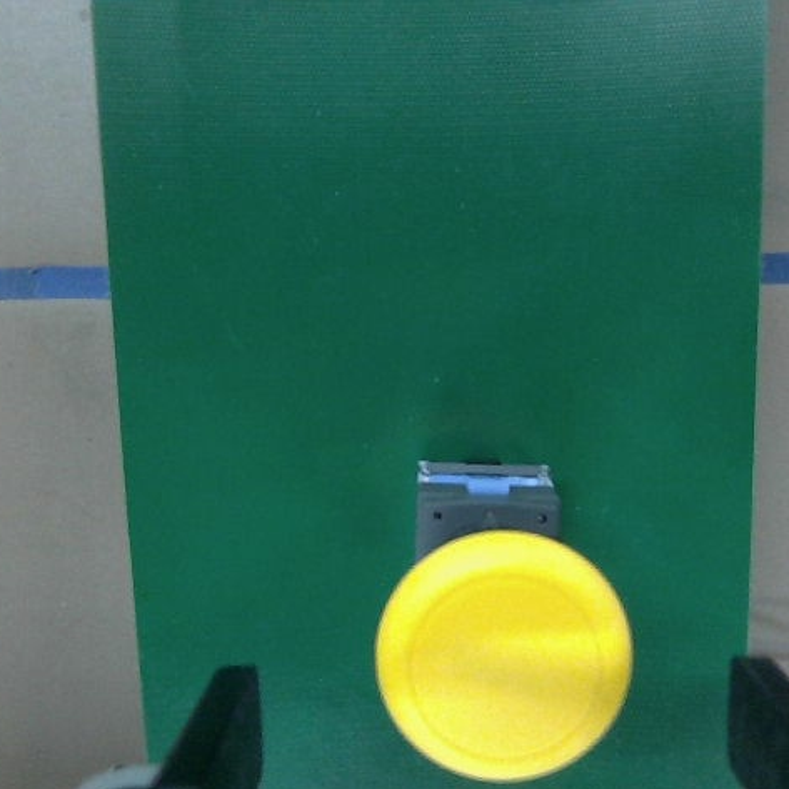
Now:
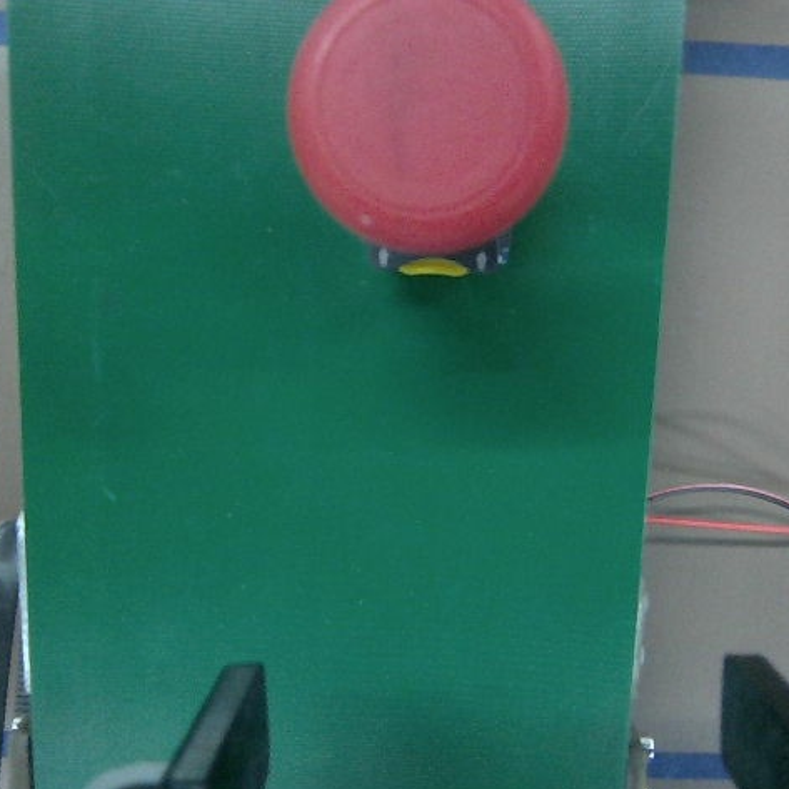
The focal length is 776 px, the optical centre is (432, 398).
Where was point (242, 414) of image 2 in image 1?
[358, 706]
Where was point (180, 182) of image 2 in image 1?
[290, 499]
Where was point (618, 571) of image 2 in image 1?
out of view
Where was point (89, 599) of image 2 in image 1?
out of view
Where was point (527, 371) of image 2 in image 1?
hidden
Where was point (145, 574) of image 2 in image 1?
out of view
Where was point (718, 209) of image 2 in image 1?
[772, 409]
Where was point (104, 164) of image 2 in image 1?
[216, 487]
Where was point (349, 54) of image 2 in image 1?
moved
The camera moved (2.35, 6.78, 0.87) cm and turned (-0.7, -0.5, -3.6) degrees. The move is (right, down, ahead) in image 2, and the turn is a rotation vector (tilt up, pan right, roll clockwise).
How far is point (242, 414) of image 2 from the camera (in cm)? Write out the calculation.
Same point in image 1: (358, 706)
Lens distortion: small
Without the rotation = (358, 706) rotated by (0.7, 0.5, 3.6) degrees = (346, 690)
Parallax in y = 690 - 414 = 276 px
Pixels from centre = 690 - 398 = 292 px
Depth = (focal length * move down - pixels from centre * move ahead) / parallax = (776 * 6.78 - 292 * 0.87) / 276 = (5261.28 - 254.04) / 276 = 5007.24 / 276 = 18.1 cm
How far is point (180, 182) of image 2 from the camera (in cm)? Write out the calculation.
Same point in image 1: (290, 499)
Lens distortion: small
Without the rotation = (290, 499) rotated by (0.7, 0.5, 3.6) degrees = (291, 480)
Parallax in y = 480 - 182 = 298 px
Pixels from centre = 480 - 398 = 82 px
Depth = (focal length * move down - pixels from centre * move ahead) / parallax = (776 * 6.78 - 82 * 0.87) / 298 = (5261.28 - 71.34) / 298 = 5189.94 / 298 = 17.4 cm
